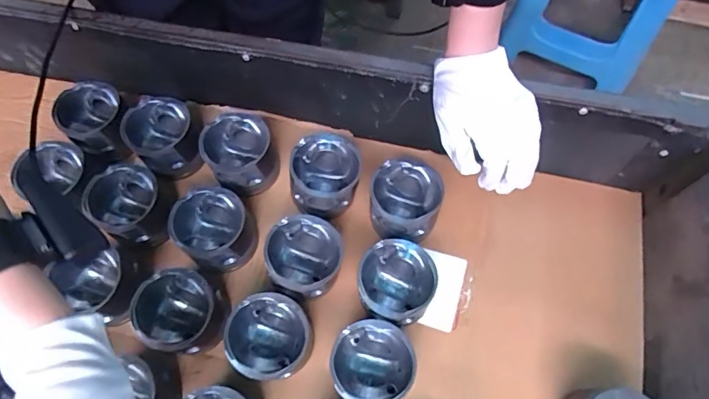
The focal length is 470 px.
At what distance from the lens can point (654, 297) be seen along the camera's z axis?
53.3cm

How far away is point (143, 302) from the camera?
0.50m

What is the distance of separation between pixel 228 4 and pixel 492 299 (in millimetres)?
507

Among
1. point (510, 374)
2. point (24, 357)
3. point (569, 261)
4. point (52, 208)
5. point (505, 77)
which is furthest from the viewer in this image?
point (569, 261)

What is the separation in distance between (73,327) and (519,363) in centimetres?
44.3

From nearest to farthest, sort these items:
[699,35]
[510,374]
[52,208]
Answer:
[52,208] → [510,374] → [699,35]

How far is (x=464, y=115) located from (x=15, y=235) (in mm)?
387

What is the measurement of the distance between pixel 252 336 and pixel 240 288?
7.2 centimetres

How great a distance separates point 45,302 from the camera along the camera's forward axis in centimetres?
31.6

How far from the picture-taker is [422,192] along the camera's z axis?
22.21 inches

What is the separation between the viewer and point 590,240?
0.59 m

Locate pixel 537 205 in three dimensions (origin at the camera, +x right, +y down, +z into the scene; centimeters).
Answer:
(23.9, 0.8, 60.6)

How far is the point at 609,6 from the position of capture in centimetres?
136.5

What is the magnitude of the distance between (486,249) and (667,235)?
201mm

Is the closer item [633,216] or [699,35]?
[633,216]

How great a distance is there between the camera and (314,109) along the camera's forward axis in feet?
2.06

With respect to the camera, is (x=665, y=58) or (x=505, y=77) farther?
(x=665, y=58)

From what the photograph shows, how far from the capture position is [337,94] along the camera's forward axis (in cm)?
57.9

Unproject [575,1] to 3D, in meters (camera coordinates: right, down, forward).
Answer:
(0.664, -0.595, 1.395)

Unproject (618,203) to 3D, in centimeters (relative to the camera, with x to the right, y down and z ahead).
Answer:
(34.3, 0.6, 60.6)

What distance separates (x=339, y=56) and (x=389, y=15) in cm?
92.8

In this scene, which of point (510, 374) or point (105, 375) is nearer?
point (105, 375)

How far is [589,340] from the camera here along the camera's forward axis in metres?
0.53
